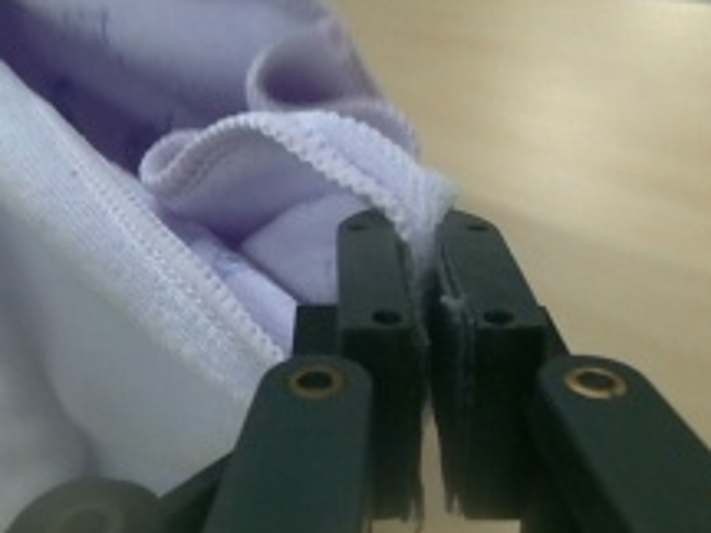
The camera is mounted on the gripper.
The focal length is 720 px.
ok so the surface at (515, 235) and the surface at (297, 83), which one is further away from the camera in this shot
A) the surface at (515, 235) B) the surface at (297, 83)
A) the surface at (515, 235)
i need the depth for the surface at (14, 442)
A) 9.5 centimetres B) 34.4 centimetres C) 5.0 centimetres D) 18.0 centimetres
D) 18.0 centimetres
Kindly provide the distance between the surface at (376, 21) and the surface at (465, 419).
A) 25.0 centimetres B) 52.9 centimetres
B) 52.9 centimetres
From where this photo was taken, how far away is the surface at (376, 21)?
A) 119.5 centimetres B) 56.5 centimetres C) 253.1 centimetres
B) 56.5 centimetres
